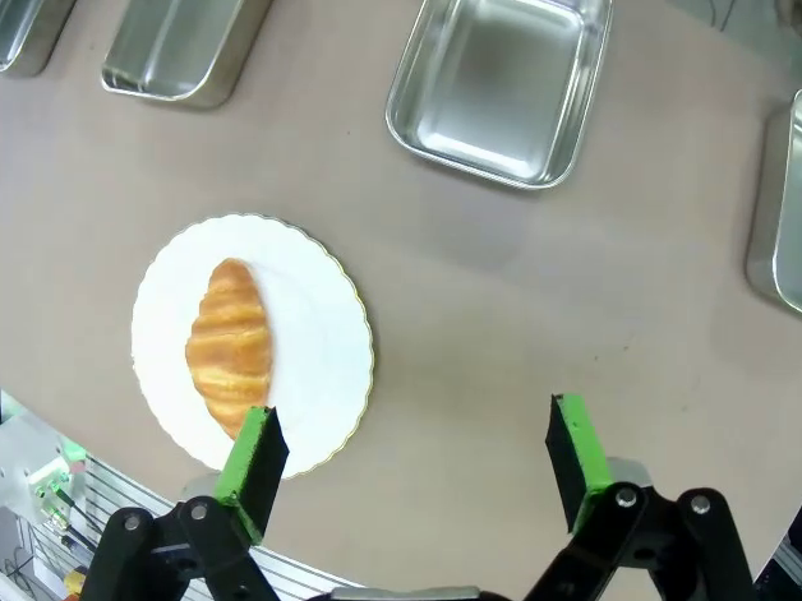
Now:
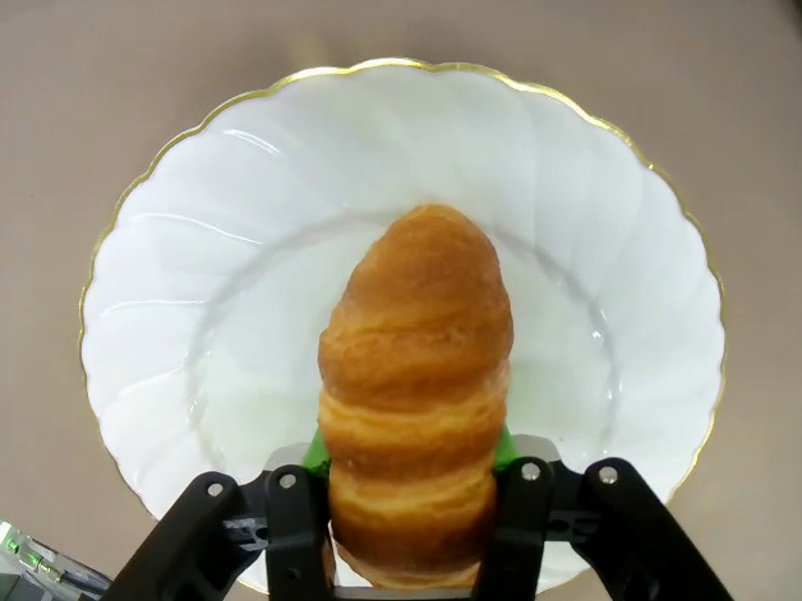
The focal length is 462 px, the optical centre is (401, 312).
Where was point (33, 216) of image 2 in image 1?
[125, 256]
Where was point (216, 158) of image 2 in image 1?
[183, 242]
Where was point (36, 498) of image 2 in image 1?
[84, 395]
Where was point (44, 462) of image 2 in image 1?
[98, 369]
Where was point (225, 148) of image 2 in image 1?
[185, 239]
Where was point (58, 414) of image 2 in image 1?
[114, 339]
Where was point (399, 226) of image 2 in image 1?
[223, 262]
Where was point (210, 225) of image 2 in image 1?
[179, 261]
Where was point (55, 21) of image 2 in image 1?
[140, 189]
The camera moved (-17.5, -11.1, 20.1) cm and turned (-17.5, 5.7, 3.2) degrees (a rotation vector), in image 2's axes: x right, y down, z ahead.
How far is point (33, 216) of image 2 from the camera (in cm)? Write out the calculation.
Same point in image 1: (125, 256)
Lens distortion: too large to triangulate
Depth by eye ≈ 11.3 cm
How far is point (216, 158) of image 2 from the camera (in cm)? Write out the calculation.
Same point in image 1: (183, 242)
Lens distortion: too large to triangulate
Depth by eye ≈ 9.5 cm
